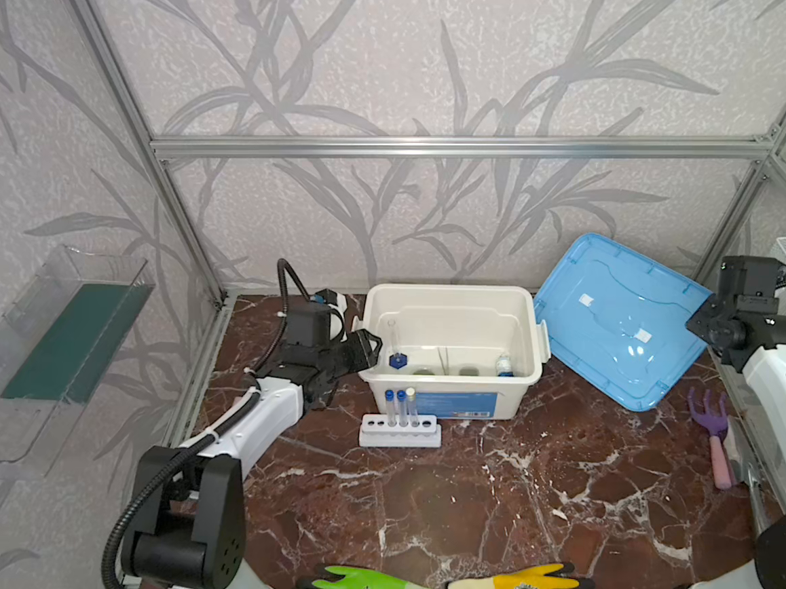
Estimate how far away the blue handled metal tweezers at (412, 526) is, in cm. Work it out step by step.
Opposite edges: (389, 556), (434, 497)
True span ≈ 12.6 cm
Apparent span = √((434 − 389)² + (556 − 497)²) = 74 px
Focal length ≈ 500 px
Depth = focal length × true span ÷ apparent span = 500 × 12.6 ÷ 74 = 85.1 cm
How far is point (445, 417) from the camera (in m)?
1.000
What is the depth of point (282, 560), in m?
0.848
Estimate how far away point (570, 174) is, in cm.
105.0
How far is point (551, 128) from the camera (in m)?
0.972
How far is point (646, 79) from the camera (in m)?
0.899
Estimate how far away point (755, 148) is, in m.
0.965
